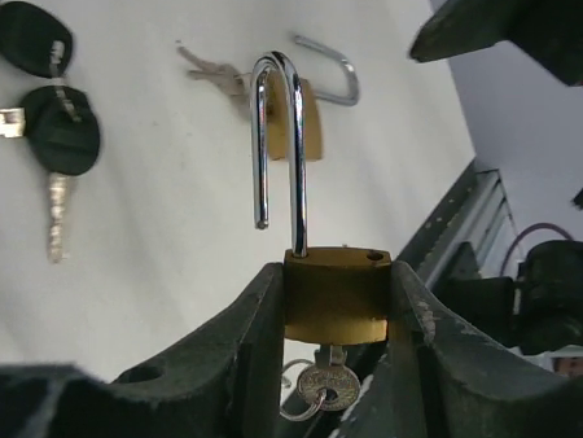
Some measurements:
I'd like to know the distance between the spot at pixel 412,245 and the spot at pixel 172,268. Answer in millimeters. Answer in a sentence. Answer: As the crow flies, the spot at pixel 412,245 to the spot at pixel 172,268 is 272 mm.
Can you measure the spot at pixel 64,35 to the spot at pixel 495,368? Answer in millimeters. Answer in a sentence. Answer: As the crow flies, the spot at pixel 64,35 to the spot at pixel 495,368 is 204 mm.
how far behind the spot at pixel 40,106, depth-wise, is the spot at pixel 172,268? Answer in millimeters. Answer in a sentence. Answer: The additional distance from the camera to the spot at pixel 172,268, beyond the spot at pixel 40,106, is 51 mm.
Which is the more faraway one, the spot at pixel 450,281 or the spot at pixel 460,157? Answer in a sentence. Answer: Of the spot at pixel 450,281 and the spot at pixel 460,157, the one with the larger depth is the spot at pixel 460,157.
